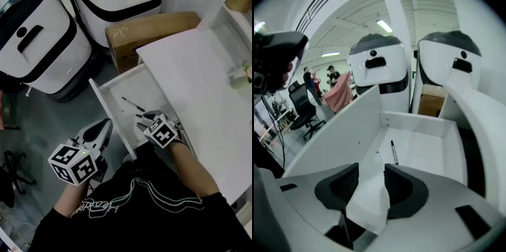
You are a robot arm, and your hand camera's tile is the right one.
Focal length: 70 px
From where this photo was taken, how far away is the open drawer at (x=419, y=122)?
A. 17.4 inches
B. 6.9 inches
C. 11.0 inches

C. 11.0 inches

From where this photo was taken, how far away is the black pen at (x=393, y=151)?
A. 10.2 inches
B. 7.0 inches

A. 10.2 inches

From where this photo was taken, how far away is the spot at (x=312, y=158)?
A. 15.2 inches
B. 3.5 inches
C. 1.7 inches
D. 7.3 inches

B. 3.5 inches

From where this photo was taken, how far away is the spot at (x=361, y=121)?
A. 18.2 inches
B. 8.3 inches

B. 8.3 inches

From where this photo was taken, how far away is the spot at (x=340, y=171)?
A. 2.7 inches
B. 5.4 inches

A. 2.7 inches

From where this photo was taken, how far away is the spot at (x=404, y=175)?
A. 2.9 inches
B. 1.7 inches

A. 2.9 inches

